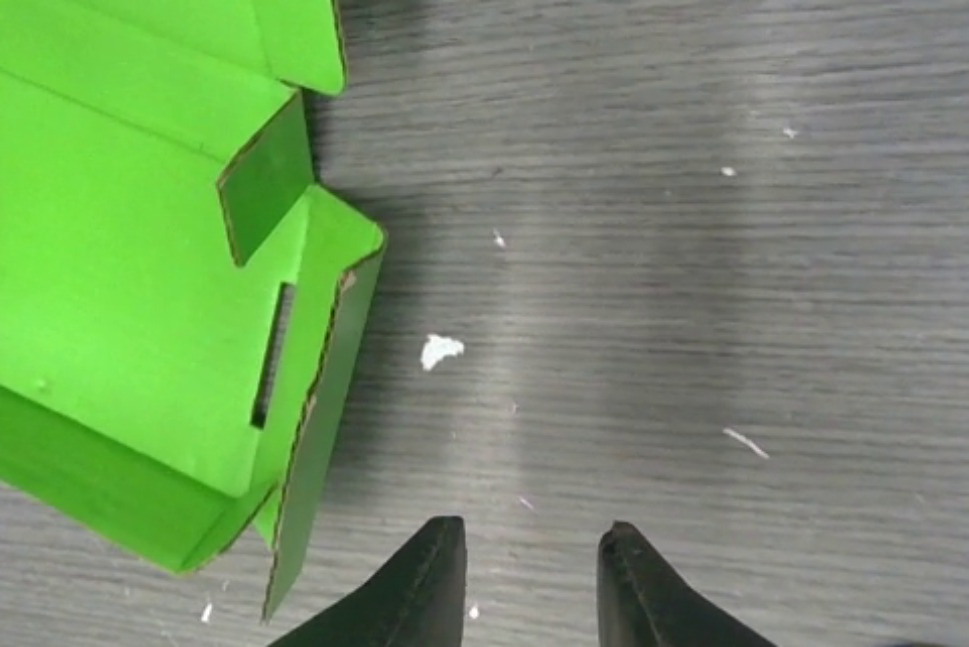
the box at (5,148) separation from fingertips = 149 millimetres
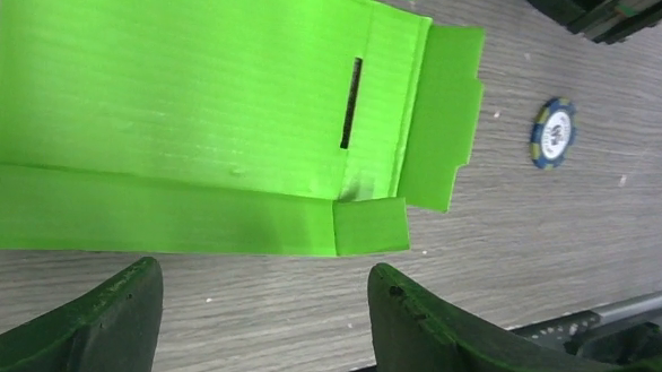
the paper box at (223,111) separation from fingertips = 57 millimetres
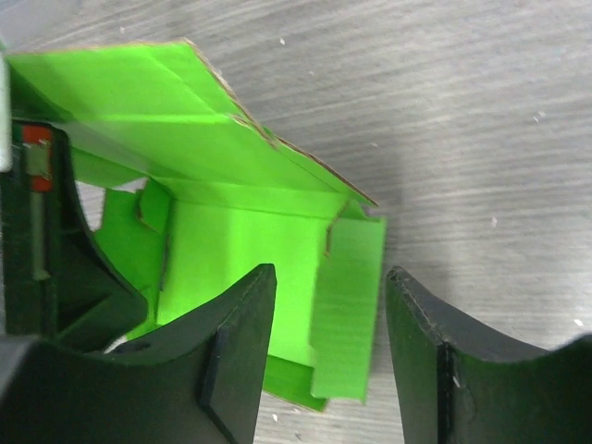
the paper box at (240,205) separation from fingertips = 90 millimetres
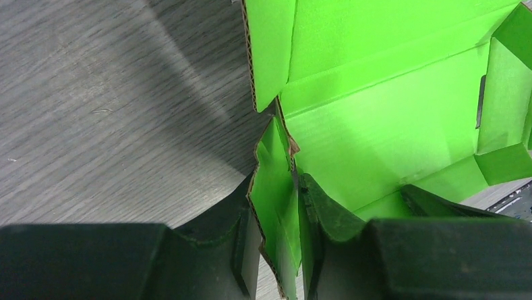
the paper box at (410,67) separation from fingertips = 84 millimetres
